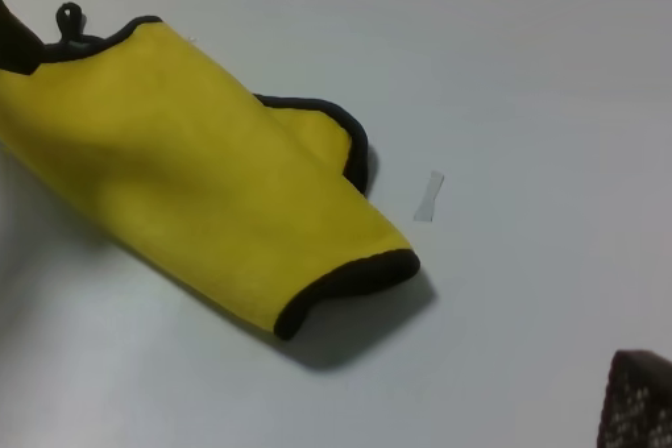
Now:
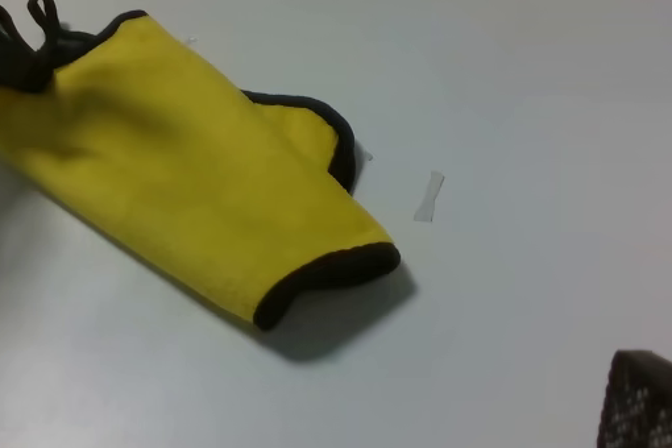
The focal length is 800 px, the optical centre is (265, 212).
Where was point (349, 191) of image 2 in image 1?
[365, 195]
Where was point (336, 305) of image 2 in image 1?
[355, 312]
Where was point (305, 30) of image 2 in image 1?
[313, 32]
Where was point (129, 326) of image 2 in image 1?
[147, 334]
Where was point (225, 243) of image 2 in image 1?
[243, 250]
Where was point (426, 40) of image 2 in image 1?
[435, 42]
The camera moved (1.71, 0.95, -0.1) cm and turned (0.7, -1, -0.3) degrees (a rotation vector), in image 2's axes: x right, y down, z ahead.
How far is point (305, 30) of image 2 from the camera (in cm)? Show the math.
In image 1: (313, 32)
Lens distortion: small
With the camera's turn undone = (313, 32) rotated by (-0.7, 1, 0.3) degrees = (328, 42)
Shift in x = 328 − 305 = 23 px
Pixels from centre = 328 − 265 = 63 px
Depth = (focal length × move right − pixels from centre × move ahead) / shift = (800 × 1.71 − 63 × (-0.1)) / 23 = (1368 − (-6.3)) / 23 = 1374.3 / 23 = 59.8 cm
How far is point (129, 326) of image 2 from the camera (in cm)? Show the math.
In image 1: (147, 334)
Lens distortion: small
With the camera's turn undone = (147, 334) rotated by (-0.7, 1, 0.3) degrees = (160, 343)
Shift in x = 160 − 129 = 31 px
Pixels from centre = 160 − 265 = -105 px
Depth = (focal length × move right − pixels from centre × move ahead) / shift = (800 × 1.71 − (-105) × (-0.1)) / 31 = (1368 − 10.5) / 31 = 1357.5 / 31 = 43.8 cm
